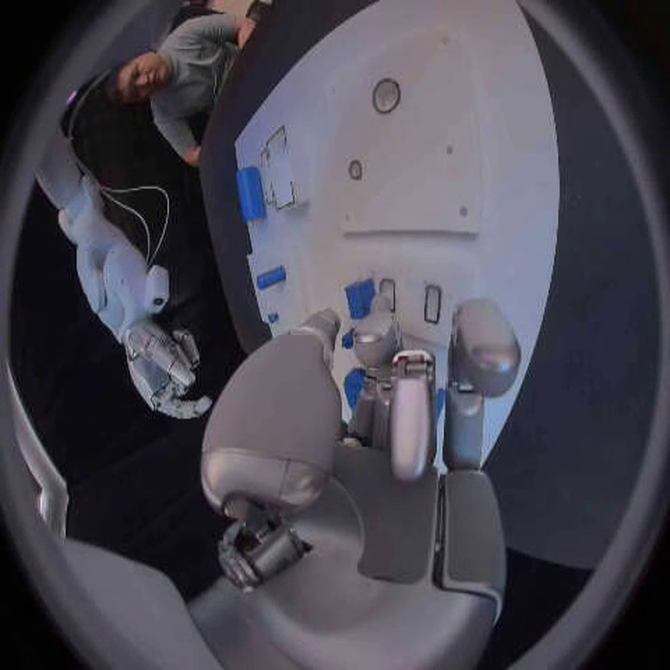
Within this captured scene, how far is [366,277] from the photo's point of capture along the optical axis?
0.532 feet

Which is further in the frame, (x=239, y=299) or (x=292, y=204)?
(x=239, y=299)

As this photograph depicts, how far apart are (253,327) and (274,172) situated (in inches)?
13.15

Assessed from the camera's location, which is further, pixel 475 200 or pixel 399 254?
pixel 399 254

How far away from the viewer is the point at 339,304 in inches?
7.84

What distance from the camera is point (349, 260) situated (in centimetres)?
17.0

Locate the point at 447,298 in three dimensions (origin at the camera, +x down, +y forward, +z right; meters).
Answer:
(-0.021, 0.119, 0.076)

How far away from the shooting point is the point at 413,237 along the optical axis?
12.4cm

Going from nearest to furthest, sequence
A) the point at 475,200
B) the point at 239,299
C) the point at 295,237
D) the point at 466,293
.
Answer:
1. the point at 475,200
2. the point at 466,293
3. the point at 295,237
4. the point at 239,299

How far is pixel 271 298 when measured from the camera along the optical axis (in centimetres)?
29.6

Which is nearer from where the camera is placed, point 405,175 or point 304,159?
point 405,175

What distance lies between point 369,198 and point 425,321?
0.281 feet

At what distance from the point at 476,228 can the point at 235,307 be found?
0.565m

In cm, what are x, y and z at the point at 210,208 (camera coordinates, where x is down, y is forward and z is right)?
(-27.7, 41.0, -34.8)

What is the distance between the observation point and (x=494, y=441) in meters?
0.125

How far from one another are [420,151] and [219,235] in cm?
49.0

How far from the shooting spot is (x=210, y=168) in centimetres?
33.6

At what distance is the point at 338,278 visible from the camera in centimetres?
18.7

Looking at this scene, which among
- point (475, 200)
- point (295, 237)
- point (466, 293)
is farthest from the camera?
point (295, 237)

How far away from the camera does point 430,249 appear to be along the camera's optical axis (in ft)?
0.389

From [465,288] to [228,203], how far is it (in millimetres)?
423

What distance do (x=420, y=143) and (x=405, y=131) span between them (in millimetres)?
12

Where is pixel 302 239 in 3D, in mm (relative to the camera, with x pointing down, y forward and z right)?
(-87, 205, -40)
